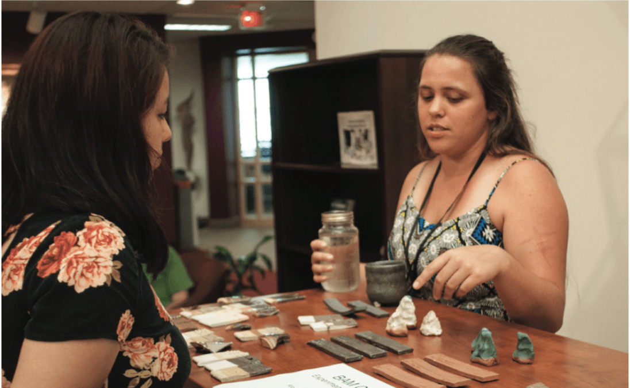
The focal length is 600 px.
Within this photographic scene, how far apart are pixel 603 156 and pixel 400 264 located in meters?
1.09

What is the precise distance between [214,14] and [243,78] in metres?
2.76

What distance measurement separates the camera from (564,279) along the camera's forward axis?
148 centimetres

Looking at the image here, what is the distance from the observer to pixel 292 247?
302 centimetres

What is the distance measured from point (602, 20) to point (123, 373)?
1960 millimetres

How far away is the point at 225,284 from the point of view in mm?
4047

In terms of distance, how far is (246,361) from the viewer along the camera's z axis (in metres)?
1.10

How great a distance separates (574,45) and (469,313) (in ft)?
4.27

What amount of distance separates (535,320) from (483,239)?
233 millimetres

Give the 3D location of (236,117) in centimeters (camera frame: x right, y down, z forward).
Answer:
(-136, -132, 1049)

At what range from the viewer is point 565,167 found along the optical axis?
2291 millimetres

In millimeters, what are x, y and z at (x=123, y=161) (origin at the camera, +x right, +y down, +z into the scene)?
(-288, -49, 909)

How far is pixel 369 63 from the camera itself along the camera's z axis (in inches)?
95.7

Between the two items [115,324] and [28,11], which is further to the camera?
[28,11]

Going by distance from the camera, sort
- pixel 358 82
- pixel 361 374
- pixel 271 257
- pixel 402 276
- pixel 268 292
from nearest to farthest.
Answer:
pixel 361 374, pixel 402 276, pixel 358 82, pixel 268 292, pixel 271 257

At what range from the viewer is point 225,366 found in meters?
1.08

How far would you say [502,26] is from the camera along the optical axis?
244 cm

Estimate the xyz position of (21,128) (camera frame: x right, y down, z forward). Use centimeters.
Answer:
(-43, -9, 88)

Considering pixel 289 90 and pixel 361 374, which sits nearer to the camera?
pixel 361 374

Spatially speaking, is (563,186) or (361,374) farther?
(563,186)

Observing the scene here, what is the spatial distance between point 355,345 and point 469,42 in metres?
0.95

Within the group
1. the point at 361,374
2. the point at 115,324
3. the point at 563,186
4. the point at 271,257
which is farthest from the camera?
the point at 271,257

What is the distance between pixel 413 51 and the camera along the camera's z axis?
7.79 feet
